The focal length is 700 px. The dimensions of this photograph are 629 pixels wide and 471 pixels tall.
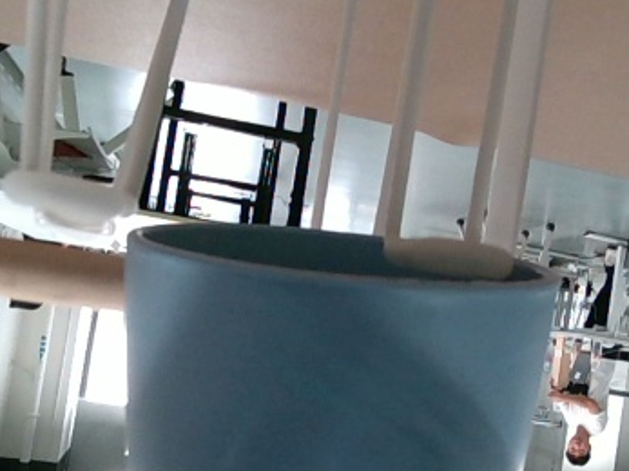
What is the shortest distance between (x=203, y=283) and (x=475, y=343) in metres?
0.036

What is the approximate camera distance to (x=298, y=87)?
528mm

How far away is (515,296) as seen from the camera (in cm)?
9.3

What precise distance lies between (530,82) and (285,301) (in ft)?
0.348

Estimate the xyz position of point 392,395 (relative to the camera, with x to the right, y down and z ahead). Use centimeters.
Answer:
(1.0, 2.1, 8.8)

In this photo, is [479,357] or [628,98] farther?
[628,98]

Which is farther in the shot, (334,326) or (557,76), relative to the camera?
(557,76)

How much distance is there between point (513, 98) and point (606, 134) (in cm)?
39.2

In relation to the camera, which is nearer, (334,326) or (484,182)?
(334,326)

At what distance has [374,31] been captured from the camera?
407 millimetres

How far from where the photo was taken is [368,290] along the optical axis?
0.084 meters

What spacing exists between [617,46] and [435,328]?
0.335m

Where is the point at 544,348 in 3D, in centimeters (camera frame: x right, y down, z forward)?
(3.5, 1.7, 10.3)

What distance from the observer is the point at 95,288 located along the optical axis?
0.159 meters

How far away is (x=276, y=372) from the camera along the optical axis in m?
0.089

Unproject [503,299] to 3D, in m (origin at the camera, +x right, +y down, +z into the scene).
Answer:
(0.025, 0.009, 0.092)

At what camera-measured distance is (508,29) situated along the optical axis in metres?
0.174

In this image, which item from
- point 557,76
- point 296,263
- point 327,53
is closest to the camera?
point 296,263

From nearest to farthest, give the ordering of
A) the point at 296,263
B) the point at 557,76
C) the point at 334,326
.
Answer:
the point at 334,326 → the point at 296,263 → the point at 557,76

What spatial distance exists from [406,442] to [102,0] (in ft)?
1.313

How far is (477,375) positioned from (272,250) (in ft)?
0.196

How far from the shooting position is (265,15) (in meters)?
0.411

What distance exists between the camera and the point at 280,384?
89mm
